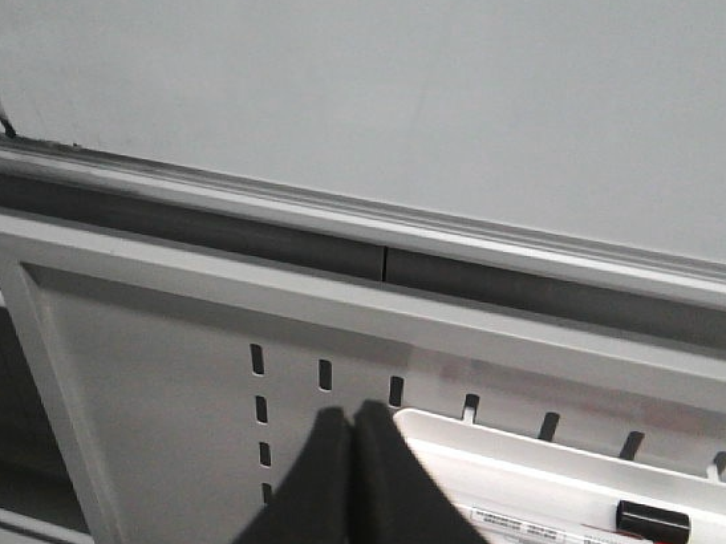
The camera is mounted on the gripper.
does the point at (255, 507) exceed 60 centimetres in distance from the camera
Answer in JSON. -> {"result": false}
Locate a white tray and estimate the distance from the camera (centimetres). Answer in JSON. -> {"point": [555, 484], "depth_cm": 36.5}
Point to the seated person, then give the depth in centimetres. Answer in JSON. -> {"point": null, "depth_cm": null}
Quick one: depth of the point at (316, 163)? Give it in centimetres. Answer in JSON. -> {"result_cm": 29.1}
